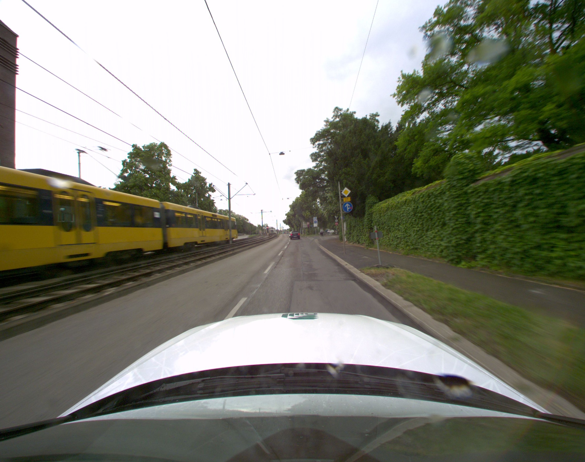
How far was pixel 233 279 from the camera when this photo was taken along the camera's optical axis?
732 centimetres

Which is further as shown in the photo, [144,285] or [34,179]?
[34,179]

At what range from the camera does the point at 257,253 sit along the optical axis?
15883 mm

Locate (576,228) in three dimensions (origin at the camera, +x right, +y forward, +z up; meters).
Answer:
(5.40, 4.23, 0.02)

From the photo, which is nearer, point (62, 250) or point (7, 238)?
point (7, 238)

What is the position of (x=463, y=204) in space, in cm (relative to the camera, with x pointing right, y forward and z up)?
(529, 693, 78)

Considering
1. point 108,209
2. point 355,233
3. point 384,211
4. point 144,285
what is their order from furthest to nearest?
point 355,233, point 384,211, point 108,209, point 144,285

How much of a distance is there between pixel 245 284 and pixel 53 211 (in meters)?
10.2

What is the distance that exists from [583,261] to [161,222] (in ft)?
55.0

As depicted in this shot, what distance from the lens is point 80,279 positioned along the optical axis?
761 centimetres

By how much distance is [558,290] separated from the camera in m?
4.12

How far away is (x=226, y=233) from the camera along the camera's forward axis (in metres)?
26.5

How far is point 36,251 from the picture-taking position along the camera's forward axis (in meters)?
6.96

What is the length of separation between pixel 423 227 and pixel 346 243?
10800 mm

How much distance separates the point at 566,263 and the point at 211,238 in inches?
869

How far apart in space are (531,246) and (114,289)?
1068 centimetres

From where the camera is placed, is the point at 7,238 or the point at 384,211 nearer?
the point at 7,238

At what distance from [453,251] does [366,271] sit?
285cm

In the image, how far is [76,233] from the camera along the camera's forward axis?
27.2 ft

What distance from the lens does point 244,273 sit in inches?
330

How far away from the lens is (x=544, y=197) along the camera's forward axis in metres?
4.77

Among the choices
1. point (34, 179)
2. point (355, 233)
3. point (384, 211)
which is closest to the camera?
point (34, 179)

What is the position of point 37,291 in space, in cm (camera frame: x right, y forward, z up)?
(-733, 620, -171)
